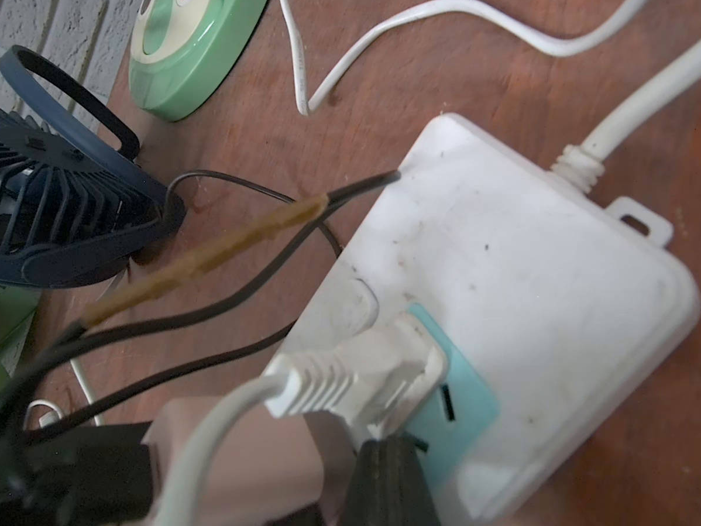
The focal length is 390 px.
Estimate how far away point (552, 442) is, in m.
0.082
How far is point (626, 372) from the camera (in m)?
0.077
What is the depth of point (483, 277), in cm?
9.8
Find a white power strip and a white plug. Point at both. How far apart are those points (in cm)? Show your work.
White power strip: pixel (555, 300), depth ~ 8.7 cm
White plug: pixel (367, 381), depth ~ 9.0 cm
Gap in the image plane ~ 4.5 cm
Depth gap = 9.0 - 8.7 = 0.3 cm
Distance = sqrt(gap in the image plane**2 + depth gap**2) = sqrt(4.5**2 + 0.3**2) = 4.5 cm
